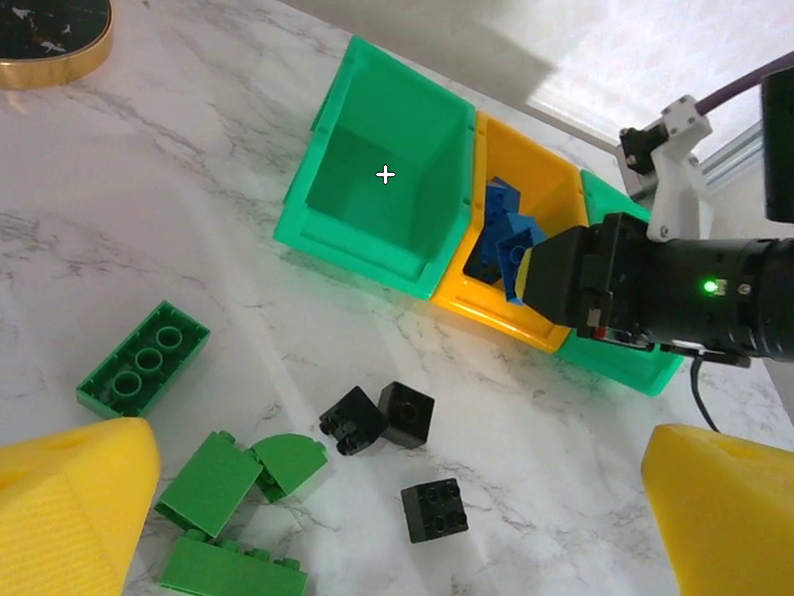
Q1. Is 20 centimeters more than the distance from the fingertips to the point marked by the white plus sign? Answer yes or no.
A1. no

